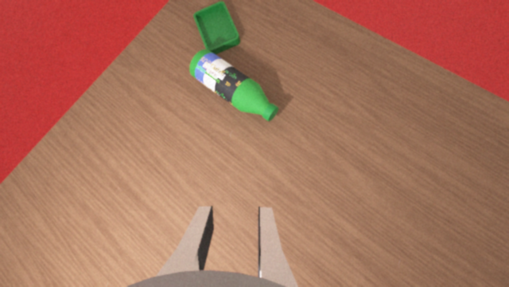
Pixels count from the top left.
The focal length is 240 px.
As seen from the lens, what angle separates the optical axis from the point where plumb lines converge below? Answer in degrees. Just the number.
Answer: 16
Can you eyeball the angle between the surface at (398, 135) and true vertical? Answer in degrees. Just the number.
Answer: 90
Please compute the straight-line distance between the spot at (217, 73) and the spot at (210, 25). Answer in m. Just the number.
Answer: 0.163
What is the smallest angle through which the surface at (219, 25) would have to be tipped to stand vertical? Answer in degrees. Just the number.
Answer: 90
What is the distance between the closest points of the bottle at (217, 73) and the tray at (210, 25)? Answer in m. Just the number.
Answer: 0.015
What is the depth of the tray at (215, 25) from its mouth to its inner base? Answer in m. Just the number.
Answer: 0.013
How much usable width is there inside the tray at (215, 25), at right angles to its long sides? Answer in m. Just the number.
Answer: 0.064
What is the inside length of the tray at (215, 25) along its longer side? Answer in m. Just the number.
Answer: 0.096
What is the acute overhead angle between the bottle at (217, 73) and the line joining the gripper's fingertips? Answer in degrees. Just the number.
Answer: 38
